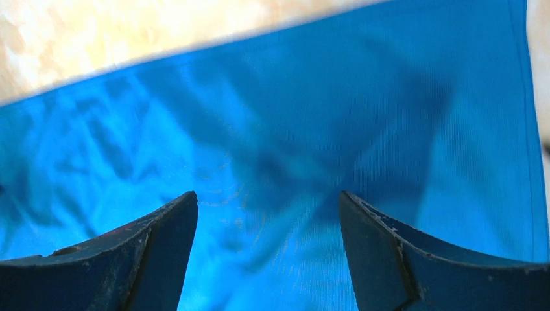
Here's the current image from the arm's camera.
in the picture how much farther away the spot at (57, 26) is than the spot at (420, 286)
14.3 cm
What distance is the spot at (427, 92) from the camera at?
12.9 cm
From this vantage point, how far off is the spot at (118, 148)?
21.1 cm
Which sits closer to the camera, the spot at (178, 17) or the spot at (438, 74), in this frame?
the spot at (438, 74)
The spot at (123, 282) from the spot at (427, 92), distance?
13.9 cm
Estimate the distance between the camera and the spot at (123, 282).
7.4 cm
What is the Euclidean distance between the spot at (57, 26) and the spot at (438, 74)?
26.1 cm
